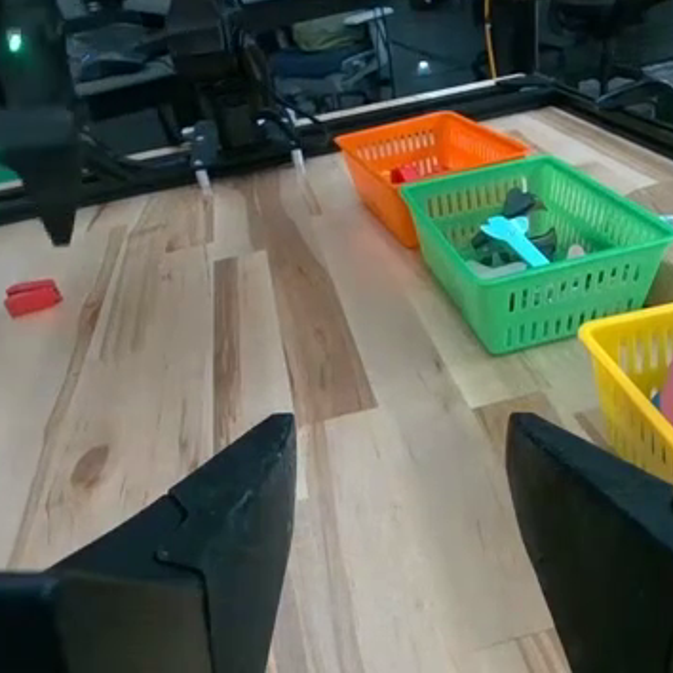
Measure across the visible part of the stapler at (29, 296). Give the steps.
Physical size ≈ 4.1 cm
Edges: (4, 303), (58, 290)
Size in the image = √((58 - 4)² + (303 - 290)²) = 56 px
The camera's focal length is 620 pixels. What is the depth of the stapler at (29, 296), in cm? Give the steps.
Depth = focal length × physical size / size in the image = 620 × 4.1 / 56 = 45.4 cm
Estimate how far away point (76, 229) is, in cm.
62.1
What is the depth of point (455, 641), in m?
0.215
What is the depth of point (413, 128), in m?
0.563
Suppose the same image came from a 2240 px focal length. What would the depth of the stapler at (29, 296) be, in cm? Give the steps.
Depth = focal length × physical size / size in the image = 2240 × 4.1 / 56 = 164.0 cm
